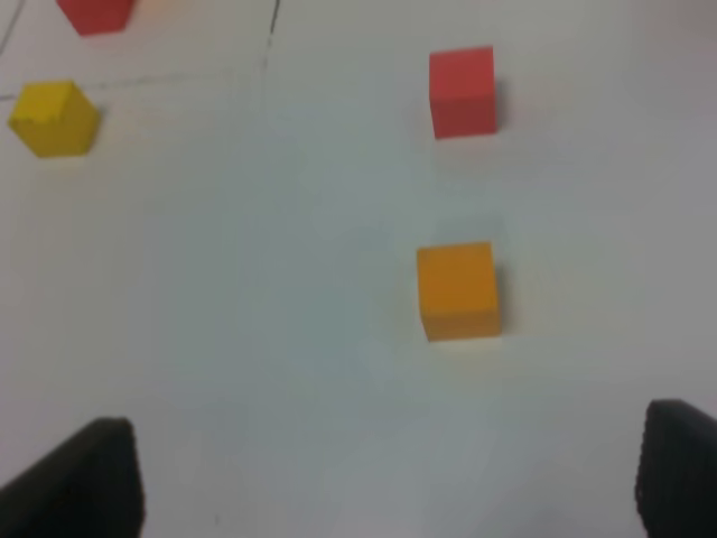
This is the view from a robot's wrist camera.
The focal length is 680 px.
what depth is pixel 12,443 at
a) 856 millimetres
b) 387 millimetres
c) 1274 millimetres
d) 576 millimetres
b
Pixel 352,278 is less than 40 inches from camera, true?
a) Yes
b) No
a
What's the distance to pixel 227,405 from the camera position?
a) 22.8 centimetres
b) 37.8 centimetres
b
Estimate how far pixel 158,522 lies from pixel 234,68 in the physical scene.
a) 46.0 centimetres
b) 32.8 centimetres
b
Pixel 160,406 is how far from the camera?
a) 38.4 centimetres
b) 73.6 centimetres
a
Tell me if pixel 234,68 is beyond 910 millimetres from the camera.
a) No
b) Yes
a
